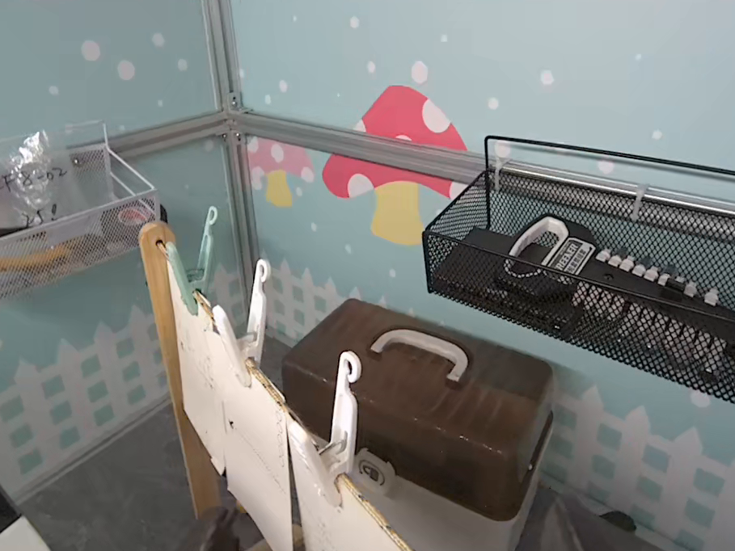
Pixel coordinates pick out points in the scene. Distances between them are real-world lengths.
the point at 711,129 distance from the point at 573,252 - 7 inches
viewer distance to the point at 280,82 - 35 inches
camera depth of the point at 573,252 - 22 inches
